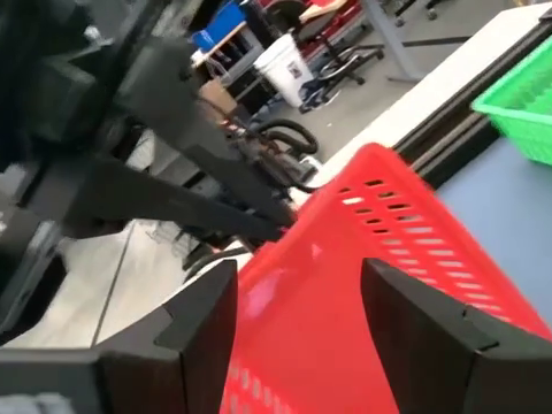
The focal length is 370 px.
Find the depth of the spot at pixel (487,290).
Answer: 16.1 cm.
Camera-wise, the spot at pixel (381,162) or the spot at pixel (388,352), which is closer?
Answer: The spot at pixel (388,352).
What's nearer the camera in this picture, the spot at pixel (317,90) or the spot at pixel (5,313)?
Answer: The spot at pixel (5,313).
How far is the spot at pixel (317,90) to the spot at pixel (347,201)?
Answer: 328.1 cm.
Estimate how far from the lens the spot at pixel (331,99) is.
Answer: 312.5 cm.
How far is the spot at pixel (347,201) from where the picture was taken?
Answer: 15.6 cm.
